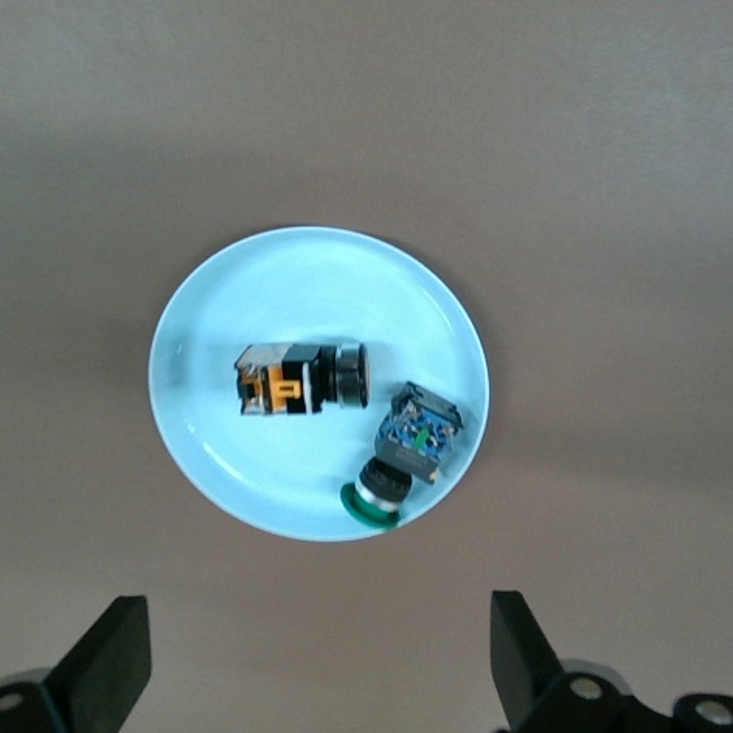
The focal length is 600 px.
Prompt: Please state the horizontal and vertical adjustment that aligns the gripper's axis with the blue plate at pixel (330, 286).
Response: left: 6 millimeters / up: 98 millimeters

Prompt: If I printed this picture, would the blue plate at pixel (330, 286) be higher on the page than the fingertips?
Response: yes

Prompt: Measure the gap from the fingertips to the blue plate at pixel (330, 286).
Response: 192 millimeters

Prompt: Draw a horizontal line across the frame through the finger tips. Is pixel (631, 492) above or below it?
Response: above

